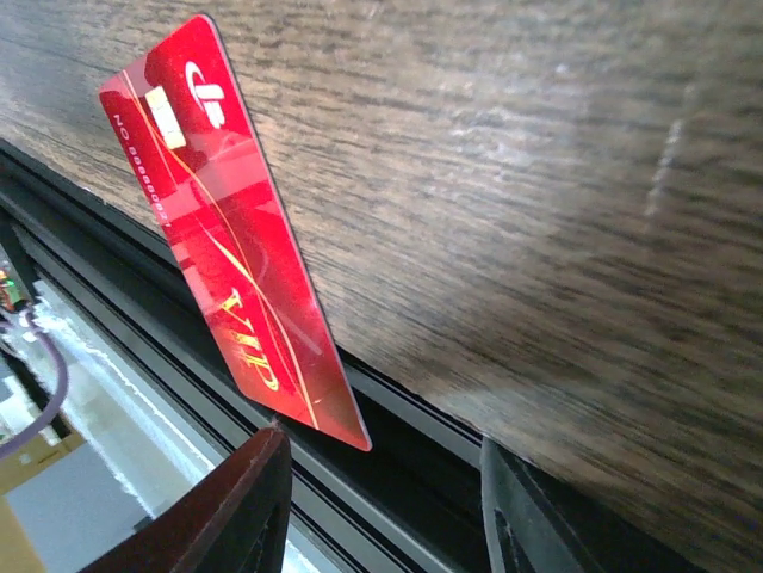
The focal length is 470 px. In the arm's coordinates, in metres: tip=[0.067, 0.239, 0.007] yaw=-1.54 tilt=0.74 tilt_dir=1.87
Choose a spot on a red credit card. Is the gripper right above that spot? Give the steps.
Red credit card: pixel (175, 112)
Where the gripper would land: (424, 417)
Offset right in the picture ≈ -0.050 m
Offset up in the picture ≈ 0.061 m
Picture right, in the arm's axes = (cos(yaw), sin(yaw)) = (cos(-1.54), sin(-1.54)) = (0.031, -1.000)
Picture up, in the arm's axes = (-sin(yaw), cos(yaw)) = (1.000, 0.031)
Move = offset right × picture right + offset up × picture up = -0.050 × (0.031, -1.000) + 0.061 × (1.000, 0.031) = (0.059, 0.052) m
Goal = tip + move = (0.067, 0.239) + (0.059, 0.052) = (0.126, 0.291) m
Length of the move = √(0.059² + 0.052²) = 0.079 m
Lined up (within 0.02 m)? 0.079 ≥ 0.02, so no
